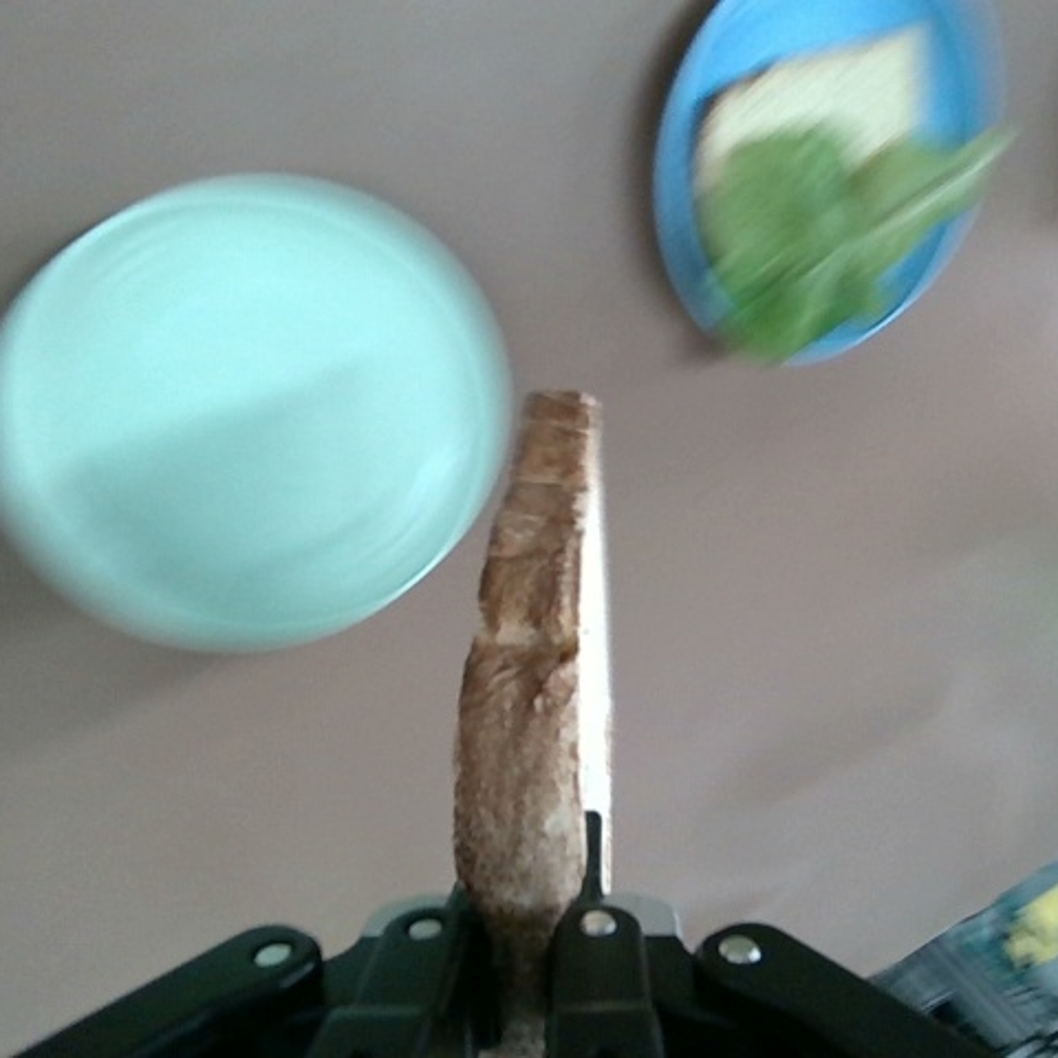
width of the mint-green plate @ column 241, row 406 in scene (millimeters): 224
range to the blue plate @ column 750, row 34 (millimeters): 397
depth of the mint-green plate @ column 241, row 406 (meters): 0.366
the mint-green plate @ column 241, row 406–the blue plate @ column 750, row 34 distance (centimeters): 28.9
